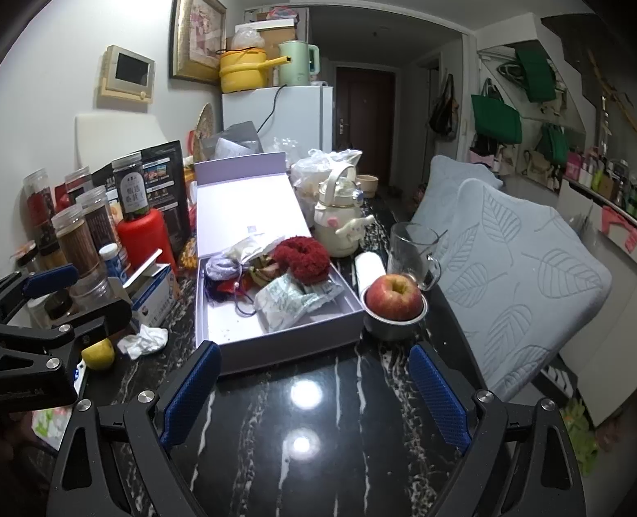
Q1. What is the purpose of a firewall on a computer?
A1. A firewall monitors network traffic and blocks connections that are not permitted.

Q2. I'd like the distance from the camera to point (406, 119).
A2. Somewhere near 3.10 meters.

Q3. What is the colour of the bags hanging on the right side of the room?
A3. Green

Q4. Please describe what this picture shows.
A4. The picture shows a cluttered dark countertop with an open box of assorted items, spice jars, a teapot, a glass mug and an apple in a bowl, with black gripper jaws bearing blue pads in the foreground.

Q5. Along the optical axis, what's the offset from point (367, 443) to point (423, 158)?
A5. 2.62 meters.

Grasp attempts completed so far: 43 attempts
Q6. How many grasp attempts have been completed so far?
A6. A total of 43 grasp attempts have been completed so far.

Q7. is the metal bowl at (392, 325) nearer to camera compared to point (450, 82)
A7. yep

